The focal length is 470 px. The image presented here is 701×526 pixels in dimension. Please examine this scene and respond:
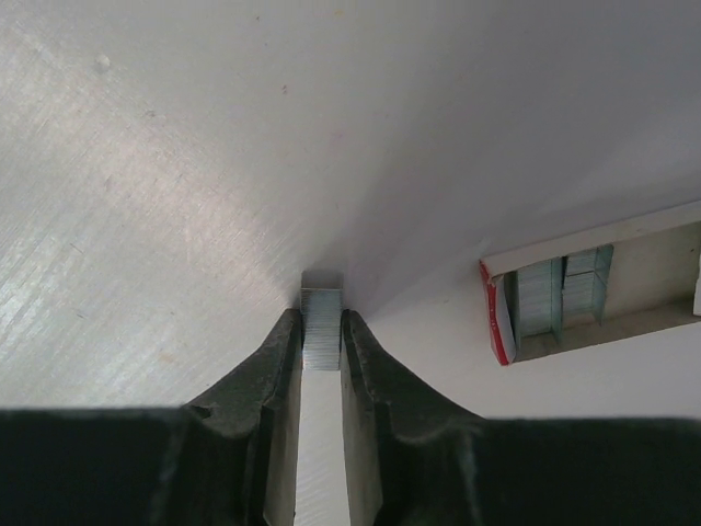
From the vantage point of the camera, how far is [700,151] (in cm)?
12.4

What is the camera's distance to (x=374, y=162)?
0.121 metres

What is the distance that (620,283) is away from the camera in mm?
143

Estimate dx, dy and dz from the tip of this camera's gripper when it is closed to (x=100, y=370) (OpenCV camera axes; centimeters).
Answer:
(-7.9, 2.1, 1.1)

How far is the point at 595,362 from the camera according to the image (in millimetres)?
168

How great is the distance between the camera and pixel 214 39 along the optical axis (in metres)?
0.103

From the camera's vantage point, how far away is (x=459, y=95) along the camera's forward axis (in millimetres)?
112

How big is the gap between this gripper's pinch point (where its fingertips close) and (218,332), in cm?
3.5

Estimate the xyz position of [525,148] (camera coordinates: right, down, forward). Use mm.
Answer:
(44, -29, 121)

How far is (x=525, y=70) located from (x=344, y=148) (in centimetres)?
4.5

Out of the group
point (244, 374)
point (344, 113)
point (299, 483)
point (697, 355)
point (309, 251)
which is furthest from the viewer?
point (299, 483)

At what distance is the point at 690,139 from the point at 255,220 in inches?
4.47

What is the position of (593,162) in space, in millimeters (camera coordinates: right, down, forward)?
(62, -26, 124)

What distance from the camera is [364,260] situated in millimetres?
138

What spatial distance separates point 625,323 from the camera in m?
0.150

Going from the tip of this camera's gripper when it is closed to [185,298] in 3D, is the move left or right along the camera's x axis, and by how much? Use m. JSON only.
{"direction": "left", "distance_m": 0.042}

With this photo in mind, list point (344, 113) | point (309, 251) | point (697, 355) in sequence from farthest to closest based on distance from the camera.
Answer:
point (697, 355)
point (309, 251)
point (344, 113)

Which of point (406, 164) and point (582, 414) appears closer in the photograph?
point (406, 164)

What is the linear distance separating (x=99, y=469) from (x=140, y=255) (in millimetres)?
113

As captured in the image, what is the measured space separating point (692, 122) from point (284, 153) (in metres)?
0.101

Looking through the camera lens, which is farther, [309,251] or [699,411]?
[699,411]

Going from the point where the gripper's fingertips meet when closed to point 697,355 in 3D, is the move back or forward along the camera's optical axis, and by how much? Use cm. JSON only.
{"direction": "forward", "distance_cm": 1.9}

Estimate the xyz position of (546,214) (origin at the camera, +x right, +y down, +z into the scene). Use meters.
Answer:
(0.054, -0.013, 0.132)

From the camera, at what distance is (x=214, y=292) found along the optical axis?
0.142 m

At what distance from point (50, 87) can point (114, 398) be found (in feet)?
0.367

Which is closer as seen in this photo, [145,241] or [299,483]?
[145,241]

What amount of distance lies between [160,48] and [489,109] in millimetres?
78
